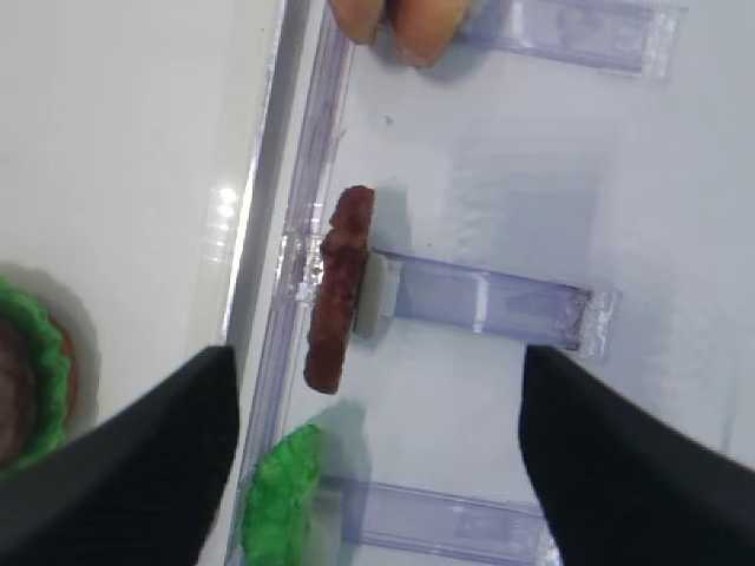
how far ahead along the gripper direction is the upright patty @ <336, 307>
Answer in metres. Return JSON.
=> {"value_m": 0.087}
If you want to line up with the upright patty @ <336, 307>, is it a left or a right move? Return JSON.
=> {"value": "left"}
